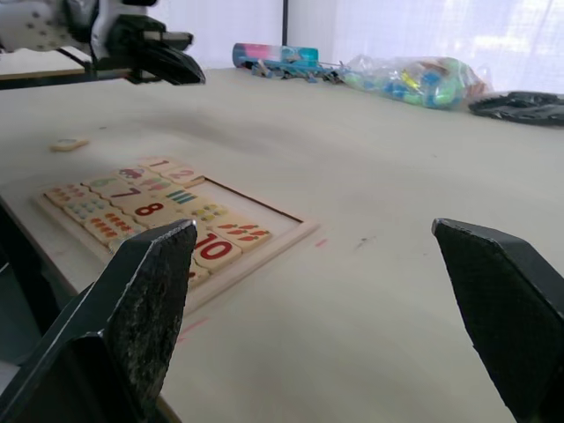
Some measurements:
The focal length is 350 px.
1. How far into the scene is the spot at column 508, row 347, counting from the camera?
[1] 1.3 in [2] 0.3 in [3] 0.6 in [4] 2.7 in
[4] 2.7 in
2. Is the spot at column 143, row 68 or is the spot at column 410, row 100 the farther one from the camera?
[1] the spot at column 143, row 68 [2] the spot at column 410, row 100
[2] the spot at column 410, row 100
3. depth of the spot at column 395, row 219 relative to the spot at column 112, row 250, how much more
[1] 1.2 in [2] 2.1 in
[2] 2.1 in
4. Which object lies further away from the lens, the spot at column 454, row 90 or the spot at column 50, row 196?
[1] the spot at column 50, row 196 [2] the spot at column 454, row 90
[2] the spot at column 454, row 90
